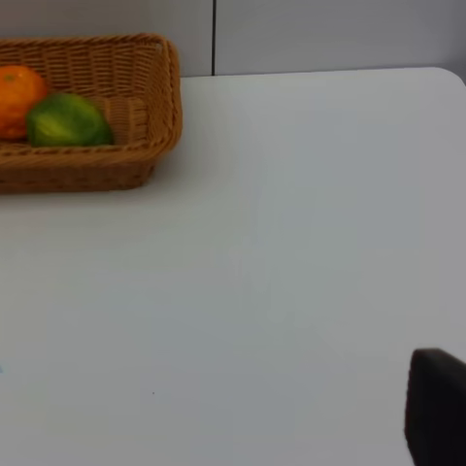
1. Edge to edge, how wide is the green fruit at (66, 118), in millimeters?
It's about 69 mm across.
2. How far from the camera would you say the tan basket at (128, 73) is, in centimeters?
Somewhere near 62.1 cm.
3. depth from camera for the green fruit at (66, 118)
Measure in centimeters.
Looks like 50.6 cm.
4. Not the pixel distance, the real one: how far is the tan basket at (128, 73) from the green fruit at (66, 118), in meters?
Roughly 0.142 m in a straight line.
